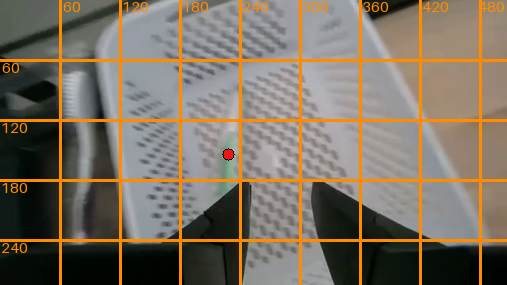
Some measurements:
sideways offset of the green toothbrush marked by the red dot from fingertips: left by 33mm
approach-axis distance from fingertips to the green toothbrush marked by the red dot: 99mm
